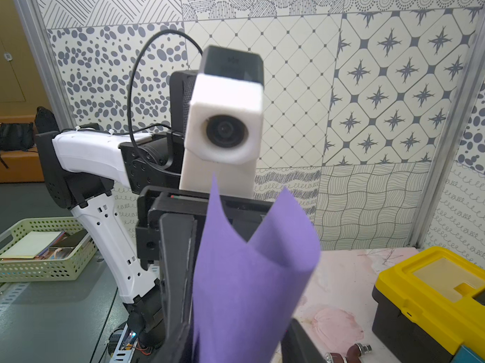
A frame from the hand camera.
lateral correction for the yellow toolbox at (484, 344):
right
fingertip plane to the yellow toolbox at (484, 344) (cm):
15.4
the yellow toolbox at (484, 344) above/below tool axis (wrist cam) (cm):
down: 23.6
